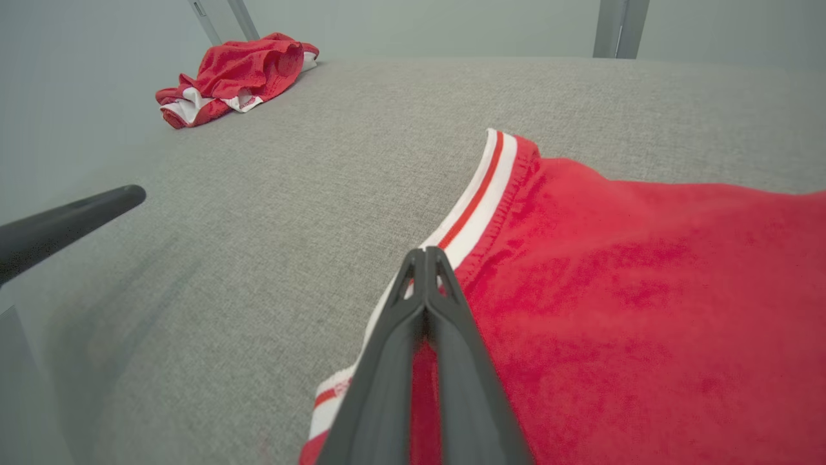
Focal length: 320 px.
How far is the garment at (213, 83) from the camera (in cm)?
41.7
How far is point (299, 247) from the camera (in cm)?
18.6
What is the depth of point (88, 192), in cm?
32.9
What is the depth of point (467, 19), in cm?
62.9
